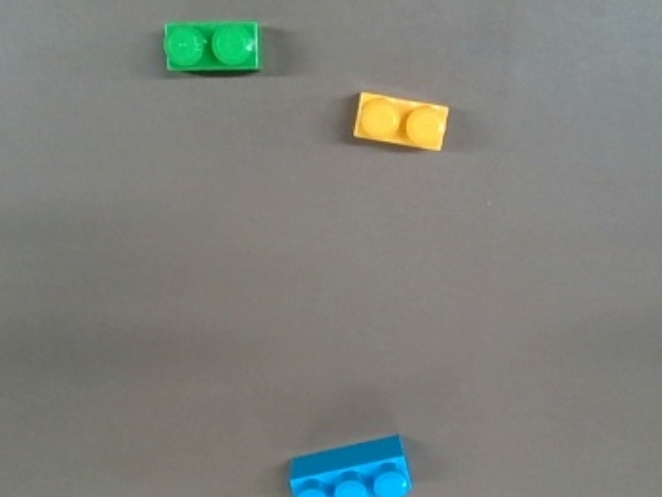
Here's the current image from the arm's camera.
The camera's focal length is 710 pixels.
If the green brick located at (200,48) is towed to the right on screen, is it being pulled toward the block located at (349,476)?
(A) yes (B) no
A
Tap the green brick located at (200,48) on its right side, camera view. Does the green brick located at (200,48) end up farther or closer, relative to the block located at (349,476)?
(A) farther (B) closer
A
